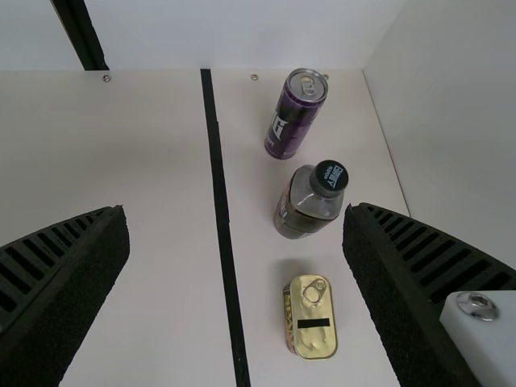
[request] Considering only the vertical axis of the image, is the purple can at (293, 122) down or up from the SPAM tin at (310, 322)?
a) down
b) up
[reply] b)
[request] Does the width of the purple can at (293, 122) exceed 24 mm?
a) No
b) Yes
[reply] b)
